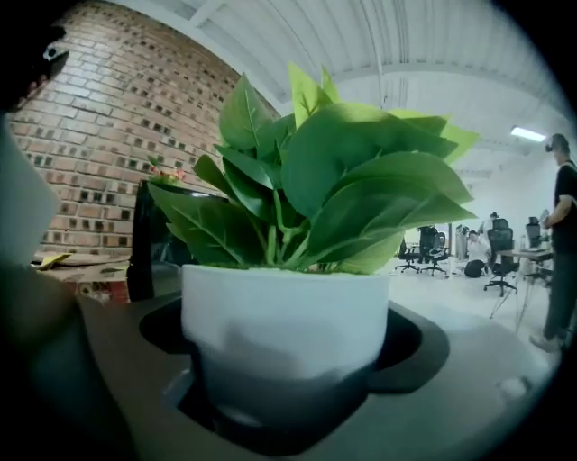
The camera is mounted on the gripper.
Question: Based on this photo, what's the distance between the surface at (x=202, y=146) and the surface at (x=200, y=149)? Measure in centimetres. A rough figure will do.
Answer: 3 cm

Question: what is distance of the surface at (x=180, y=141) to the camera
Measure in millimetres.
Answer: 596 mm

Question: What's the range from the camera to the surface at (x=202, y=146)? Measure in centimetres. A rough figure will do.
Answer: 72 cm

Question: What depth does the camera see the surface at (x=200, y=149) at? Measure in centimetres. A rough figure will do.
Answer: 71 cm

